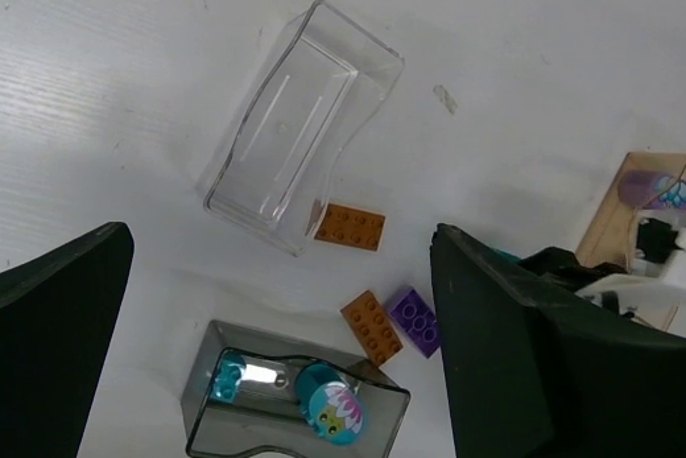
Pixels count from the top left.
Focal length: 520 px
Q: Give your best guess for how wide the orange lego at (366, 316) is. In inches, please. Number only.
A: 1.2
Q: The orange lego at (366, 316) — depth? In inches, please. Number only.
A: 17.5
